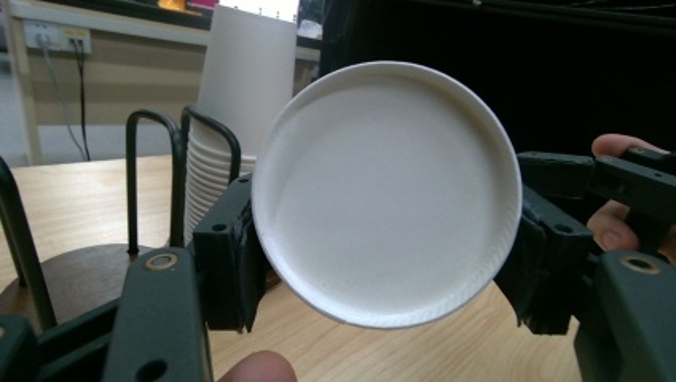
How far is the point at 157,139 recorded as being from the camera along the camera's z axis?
1993 millimetres

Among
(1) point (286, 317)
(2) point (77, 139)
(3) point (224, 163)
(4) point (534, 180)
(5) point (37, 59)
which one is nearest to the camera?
(4) point (534, 180)

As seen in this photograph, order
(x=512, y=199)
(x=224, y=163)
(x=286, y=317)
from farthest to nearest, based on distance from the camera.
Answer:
1. (x=286, y=317)
2. (x=224, y=163)
3. (x=512, y=199)

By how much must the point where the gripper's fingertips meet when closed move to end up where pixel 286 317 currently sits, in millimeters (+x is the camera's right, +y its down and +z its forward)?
(-49, 88, 147)

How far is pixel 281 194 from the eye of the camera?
0.272 feet

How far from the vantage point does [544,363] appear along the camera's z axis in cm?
27.5

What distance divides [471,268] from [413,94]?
0.140 ft

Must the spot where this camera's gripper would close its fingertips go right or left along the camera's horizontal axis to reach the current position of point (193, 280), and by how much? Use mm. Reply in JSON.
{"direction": "left", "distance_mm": 36}

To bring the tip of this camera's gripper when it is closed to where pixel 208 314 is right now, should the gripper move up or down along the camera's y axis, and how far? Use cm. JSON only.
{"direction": "down", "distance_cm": 2.0}

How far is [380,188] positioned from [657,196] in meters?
0.166

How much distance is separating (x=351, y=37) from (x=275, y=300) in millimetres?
1393

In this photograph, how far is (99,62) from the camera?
1242mm

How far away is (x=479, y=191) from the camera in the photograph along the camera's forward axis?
3.21 inches

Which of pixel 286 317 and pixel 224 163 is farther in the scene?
pixel 286 317

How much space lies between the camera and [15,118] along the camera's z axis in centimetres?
187.4

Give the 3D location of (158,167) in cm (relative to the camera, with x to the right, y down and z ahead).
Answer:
(-22.3, -2.9, 42.9)

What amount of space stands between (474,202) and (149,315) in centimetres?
7.0

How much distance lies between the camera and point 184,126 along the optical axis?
9.96 inches

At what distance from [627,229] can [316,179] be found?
0.187 m

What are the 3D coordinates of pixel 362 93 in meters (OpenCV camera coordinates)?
(0.006, -0.024, 0.083)

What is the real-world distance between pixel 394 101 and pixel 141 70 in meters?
1.561

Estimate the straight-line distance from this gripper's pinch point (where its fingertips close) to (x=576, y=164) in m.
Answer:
0.143

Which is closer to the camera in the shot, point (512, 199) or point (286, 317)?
point (512, 199)

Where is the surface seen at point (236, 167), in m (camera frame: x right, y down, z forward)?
(-0.065, -0.015, 0.223)

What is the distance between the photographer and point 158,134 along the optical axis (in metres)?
1.985

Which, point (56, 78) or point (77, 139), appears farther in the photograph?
point (77, 139)

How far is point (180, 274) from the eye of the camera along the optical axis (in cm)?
6.5
